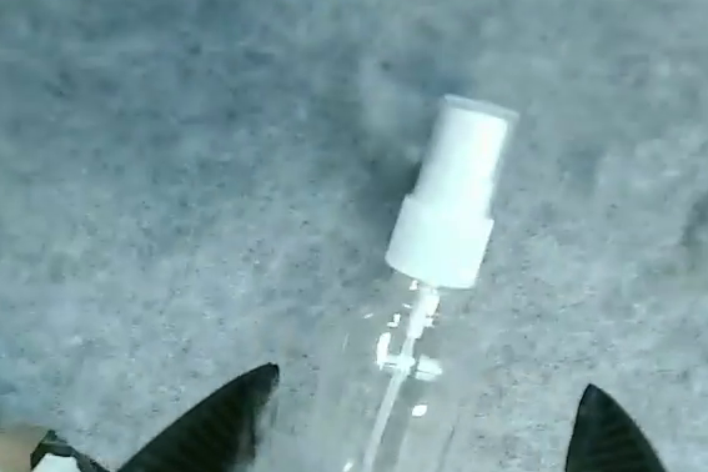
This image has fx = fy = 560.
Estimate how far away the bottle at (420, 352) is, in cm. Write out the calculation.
Actual size: about 4.3 cm
Endpoints: (346, 324), (476, 374)
Size in the image = sqrt((476 - 346)^2 + (374 - 324)^2) = 139 px
Distance from the camera = focal length * actual size / size in the image = 560 * 4.3 / 139 = 17.3 cm
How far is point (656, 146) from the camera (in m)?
0.142
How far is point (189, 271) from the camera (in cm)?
16.0
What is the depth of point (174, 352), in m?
0.171
